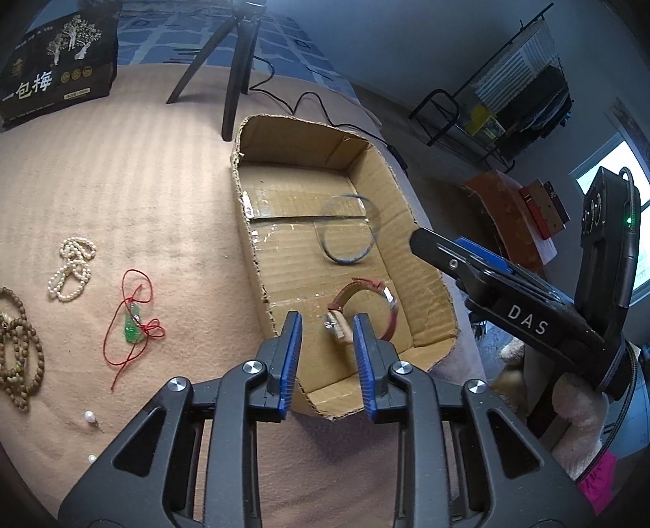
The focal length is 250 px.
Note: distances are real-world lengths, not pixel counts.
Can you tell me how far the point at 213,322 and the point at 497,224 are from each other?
5.218 ft

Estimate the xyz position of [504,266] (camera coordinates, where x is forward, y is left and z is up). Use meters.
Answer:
(0.164, -0.144, -0.008)

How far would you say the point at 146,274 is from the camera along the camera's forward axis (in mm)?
161

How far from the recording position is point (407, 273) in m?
0.26

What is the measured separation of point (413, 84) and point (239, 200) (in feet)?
6.81

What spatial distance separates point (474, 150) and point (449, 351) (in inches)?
112.25

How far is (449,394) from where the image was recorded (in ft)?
0.22

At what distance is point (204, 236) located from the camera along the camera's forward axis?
0.20 meters

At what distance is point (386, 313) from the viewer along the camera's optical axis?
251mm

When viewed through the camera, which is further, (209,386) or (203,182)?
(203,182)

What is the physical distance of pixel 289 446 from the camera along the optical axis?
0.15 metres

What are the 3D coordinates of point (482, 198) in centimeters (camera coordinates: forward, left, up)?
(132.6, -98.6, 36.7)

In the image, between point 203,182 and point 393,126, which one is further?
point 393,126

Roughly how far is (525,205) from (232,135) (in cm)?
179.7

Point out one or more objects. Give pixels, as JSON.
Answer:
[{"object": "pearl strand", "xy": [71, 264]}, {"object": "rack", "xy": [441, 95]}, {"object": "wooden bead necklace", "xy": [18, 353]}, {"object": "red-strapped watch", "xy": [366, 313]}, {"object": "black printed bag", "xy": [57, 65]}, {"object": "thin dark bangle", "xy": [349, 232]}]

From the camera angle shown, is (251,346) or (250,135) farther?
(250,135)

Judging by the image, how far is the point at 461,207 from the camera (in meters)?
1.32

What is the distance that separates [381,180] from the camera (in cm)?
28.4
